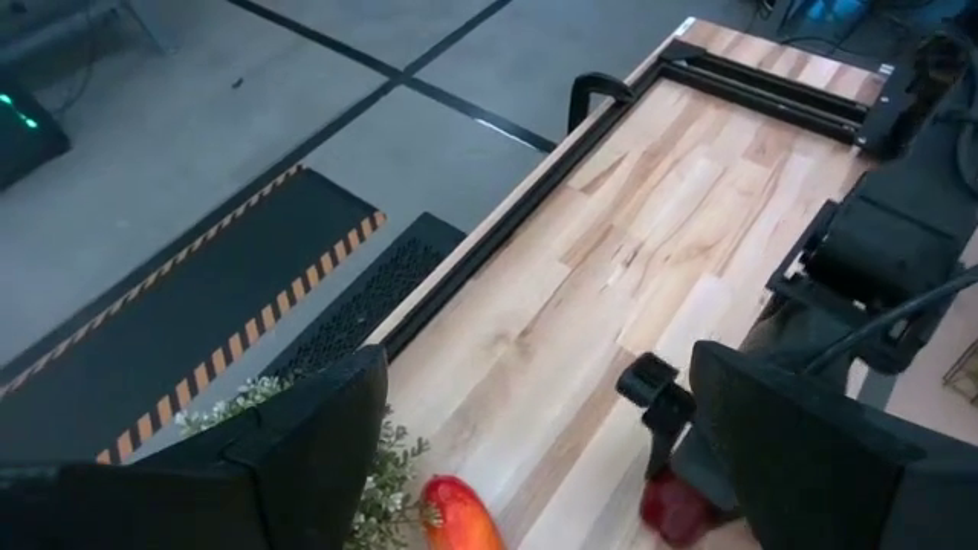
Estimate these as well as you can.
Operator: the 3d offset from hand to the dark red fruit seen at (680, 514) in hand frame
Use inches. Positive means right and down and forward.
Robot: [5.8, 10.8, 9.0]
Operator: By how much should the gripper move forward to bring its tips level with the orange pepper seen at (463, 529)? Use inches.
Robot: 8.9
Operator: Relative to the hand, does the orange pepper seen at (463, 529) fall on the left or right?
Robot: left
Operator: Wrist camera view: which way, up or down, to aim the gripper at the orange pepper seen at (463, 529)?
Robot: down
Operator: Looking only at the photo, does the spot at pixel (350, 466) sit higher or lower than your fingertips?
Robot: lower
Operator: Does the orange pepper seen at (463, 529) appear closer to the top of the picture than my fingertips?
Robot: no
